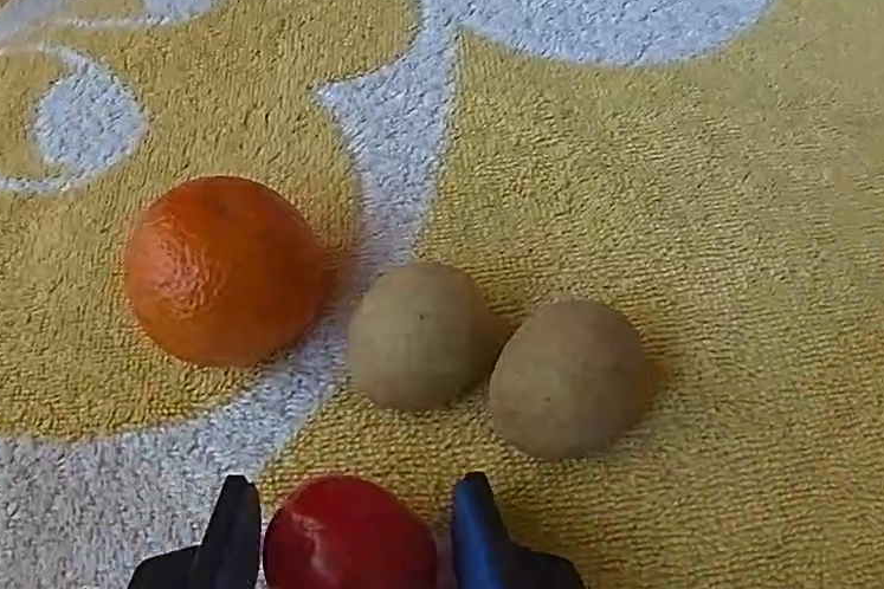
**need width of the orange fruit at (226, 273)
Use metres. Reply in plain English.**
Width-wise, the orange fruit at (226, 273) comes in at 0.038 metres.

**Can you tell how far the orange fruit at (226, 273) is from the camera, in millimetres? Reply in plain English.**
The camera sees the orange fruit at (226, 273) at a depth of 133 millimetres.

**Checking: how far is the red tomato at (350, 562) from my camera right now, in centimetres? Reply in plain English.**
The range from the camera to the red tomato at (350, 562) is 10.4 centimetres.

